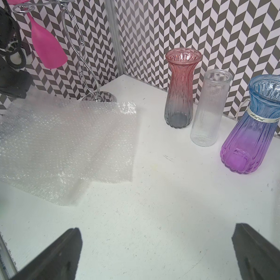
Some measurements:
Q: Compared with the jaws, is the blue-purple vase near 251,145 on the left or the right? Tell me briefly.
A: My answer: right.
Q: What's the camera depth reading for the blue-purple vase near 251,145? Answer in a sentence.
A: I'd estimate 35.6 centimetres.
